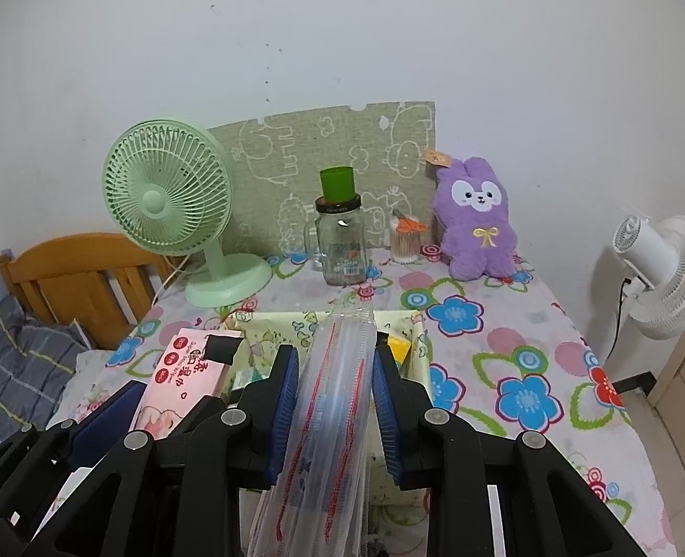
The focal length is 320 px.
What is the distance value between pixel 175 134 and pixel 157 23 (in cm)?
36.6

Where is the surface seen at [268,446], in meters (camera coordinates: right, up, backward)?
(-0.018, -0.041, -0.070)

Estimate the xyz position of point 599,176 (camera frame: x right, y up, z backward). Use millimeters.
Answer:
(578, 225, -528)

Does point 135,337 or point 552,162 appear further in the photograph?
point 552,162

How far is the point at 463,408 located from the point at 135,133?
52.7cm

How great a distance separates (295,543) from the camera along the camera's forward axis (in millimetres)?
71

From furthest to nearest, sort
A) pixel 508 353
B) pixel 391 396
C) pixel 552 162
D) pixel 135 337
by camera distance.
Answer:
1. pixel 552 162
2. pixel 135 337
3. pixel 508 353
4. pixel 391 396

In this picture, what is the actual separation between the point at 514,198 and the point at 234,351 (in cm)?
62.6

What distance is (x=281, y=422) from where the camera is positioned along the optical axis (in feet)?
0.265

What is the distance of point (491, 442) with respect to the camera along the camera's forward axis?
0.235ft

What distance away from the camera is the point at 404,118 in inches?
20.66

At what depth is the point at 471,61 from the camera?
45.5 cm

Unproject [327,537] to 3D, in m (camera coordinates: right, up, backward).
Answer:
(-0.004, -0.076, -0.072)

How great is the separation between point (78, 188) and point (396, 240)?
2.575 ft

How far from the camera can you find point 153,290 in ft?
2.412

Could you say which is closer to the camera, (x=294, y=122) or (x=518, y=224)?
(x=294, y=122)

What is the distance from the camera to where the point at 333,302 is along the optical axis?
0.498 meters

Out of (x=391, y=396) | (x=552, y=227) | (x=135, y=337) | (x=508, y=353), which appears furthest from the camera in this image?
(x=552, y=227)

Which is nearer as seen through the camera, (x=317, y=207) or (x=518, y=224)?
(x=317, y=207)

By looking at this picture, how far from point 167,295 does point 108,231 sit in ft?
0.984

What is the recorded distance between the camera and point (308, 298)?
51.9cm

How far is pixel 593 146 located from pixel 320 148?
59.2 centimetres

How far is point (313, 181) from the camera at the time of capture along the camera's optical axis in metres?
0.595
